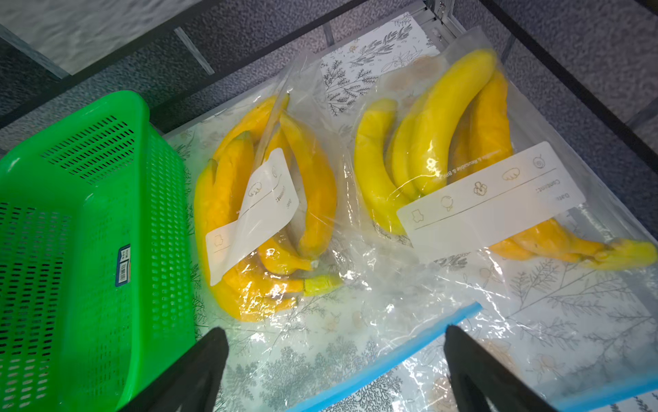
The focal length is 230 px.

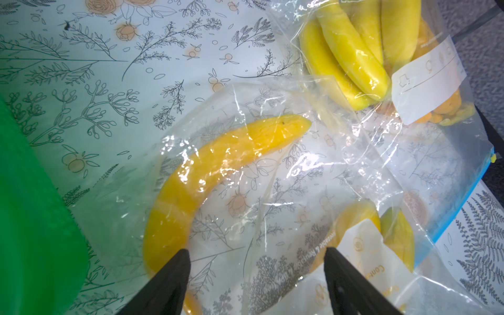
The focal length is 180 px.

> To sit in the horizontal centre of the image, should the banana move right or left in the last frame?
left
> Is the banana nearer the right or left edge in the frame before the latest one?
right
